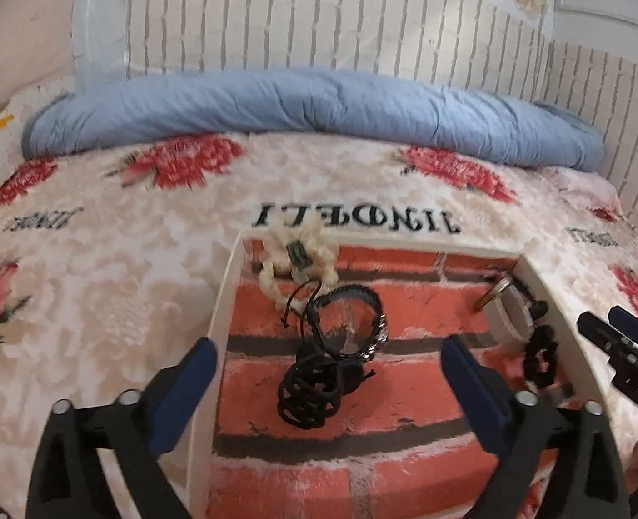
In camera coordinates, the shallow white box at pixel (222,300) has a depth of 19 centimeters.
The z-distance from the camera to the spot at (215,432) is 14 centimeters.
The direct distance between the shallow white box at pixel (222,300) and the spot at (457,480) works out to 21 centimeters.
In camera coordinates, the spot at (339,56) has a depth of 83 centimeters.
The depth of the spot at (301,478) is 13 centimeters.
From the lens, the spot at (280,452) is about 14 centimeters away.
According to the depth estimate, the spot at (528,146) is 60 centimeters from the camera.
